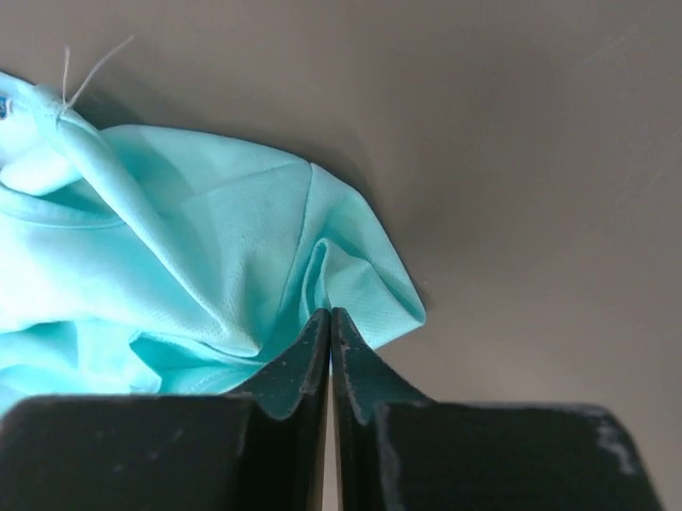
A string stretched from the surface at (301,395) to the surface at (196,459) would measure 4.5 centimeters.
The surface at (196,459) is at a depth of 3.0 centimeters.
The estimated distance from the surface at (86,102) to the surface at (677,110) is 23.8 centimeters.
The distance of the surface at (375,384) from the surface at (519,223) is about 8.9 centimeters.
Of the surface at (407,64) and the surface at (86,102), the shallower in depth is the surface at (407,64).
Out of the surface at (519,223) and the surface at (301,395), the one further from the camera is the surface at (519,223).
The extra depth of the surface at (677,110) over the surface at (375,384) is 3.3 centimeters.
